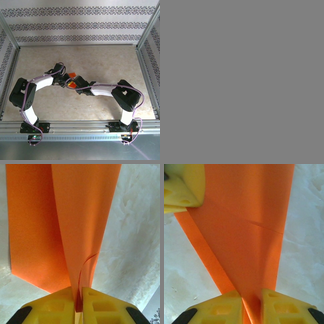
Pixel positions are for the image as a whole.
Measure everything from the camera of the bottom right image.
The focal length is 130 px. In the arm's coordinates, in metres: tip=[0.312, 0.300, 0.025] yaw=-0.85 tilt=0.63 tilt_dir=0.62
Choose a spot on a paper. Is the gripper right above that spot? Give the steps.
Paper: pixel (246, 237)
Spot straight below the gripper: (253, 294)
Gap right in the image ≈ -0.006 m
Gap up in the image ≈ 0.044 m
Image right, in the arm's axes = (cos(yaw), sin(yaw)) = (cos(-0.85), sin(-0.85)) = (0.660, -0.751)
Image up, in the arm's axes = (-sin(yaw), cos(yaw)) = (0.751, 0.660)
Move = gap right × image right + gap up × image up = -0.006 × (0.660, -0.751) + 0.044 × (0.751, 0.660) = (0.029, 0.034) m
Target = tip + move = (0.312, 0.300) + (0.029, 0.034) = (0.341, 0.334) m
Distance to move = √(0.029² + 0.034²) = 0.045 m
Lined up (within 0.02 m)? 0.045 ≥ 0.02, so no
